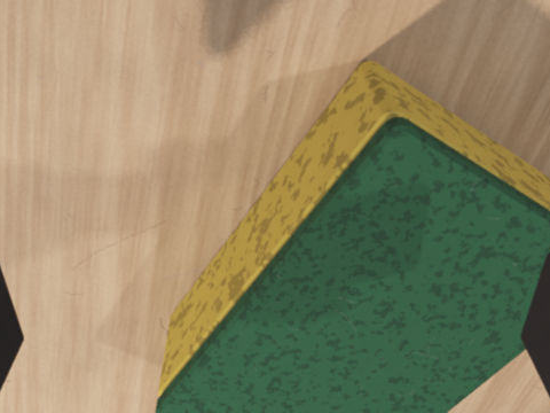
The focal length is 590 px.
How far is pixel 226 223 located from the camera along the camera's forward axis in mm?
174

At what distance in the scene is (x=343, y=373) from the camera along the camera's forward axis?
0.501 feet

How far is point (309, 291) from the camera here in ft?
0.450

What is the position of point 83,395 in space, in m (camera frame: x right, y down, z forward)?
(-0.070, 0.069, 0.214)

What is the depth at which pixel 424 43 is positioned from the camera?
14.7cm

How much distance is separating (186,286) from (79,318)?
0.039 metres

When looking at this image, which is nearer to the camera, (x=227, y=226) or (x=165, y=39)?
(x=165, y=39)

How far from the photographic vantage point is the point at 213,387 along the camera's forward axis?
15.4 cm

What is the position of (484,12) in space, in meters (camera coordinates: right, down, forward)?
(0.050, -0.047, 0.144)

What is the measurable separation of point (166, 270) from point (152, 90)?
0.195ft

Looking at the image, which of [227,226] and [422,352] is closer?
[422,352]

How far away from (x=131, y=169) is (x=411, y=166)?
0.264 ft

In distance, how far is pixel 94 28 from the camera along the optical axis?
142 millimetres

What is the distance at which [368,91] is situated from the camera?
0.135 meters

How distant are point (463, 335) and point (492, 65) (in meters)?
0.068

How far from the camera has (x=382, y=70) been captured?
0.143m
